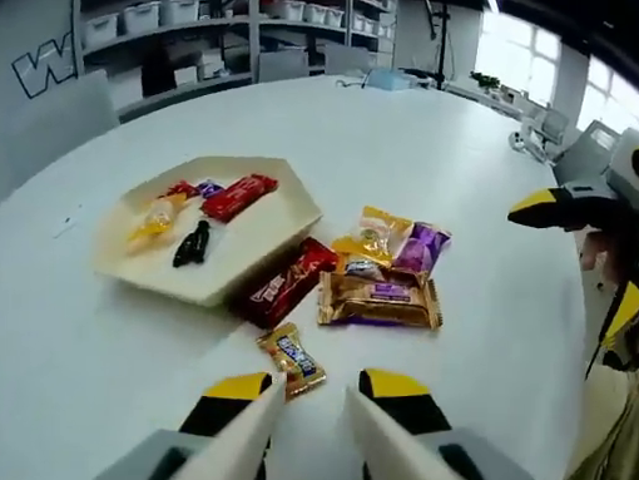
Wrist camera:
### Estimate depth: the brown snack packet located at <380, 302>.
16.4 cm

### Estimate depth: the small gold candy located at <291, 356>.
14.3 cm

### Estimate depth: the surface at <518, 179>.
38.9 cm

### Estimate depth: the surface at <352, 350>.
15.4 cm

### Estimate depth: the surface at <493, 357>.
14.5 cm

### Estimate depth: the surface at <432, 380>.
13.7 cm

